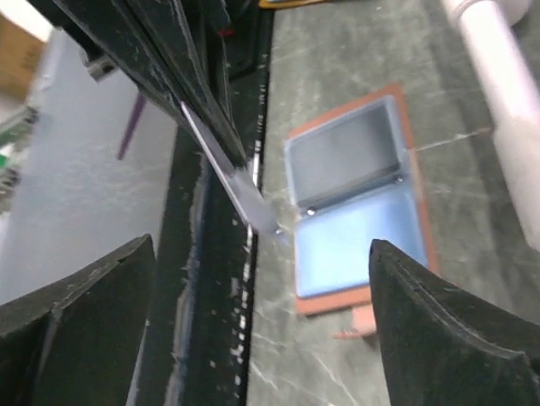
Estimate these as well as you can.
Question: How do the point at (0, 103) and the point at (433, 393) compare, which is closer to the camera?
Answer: The point at (433, 393).

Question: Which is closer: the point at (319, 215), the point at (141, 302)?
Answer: The point at (141, 302).

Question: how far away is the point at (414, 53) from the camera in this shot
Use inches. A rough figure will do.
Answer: 14 inches.

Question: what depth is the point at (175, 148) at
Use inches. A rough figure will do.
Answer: 20 inches.

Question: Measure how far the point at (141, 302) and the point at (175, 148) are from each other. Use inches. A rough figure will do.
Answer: 16 inches.

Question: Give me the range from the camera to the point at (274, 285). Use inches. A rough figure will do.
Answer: 15 inches.

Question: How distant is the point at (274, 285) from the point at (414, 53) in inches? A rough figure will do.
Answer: 8 inches.

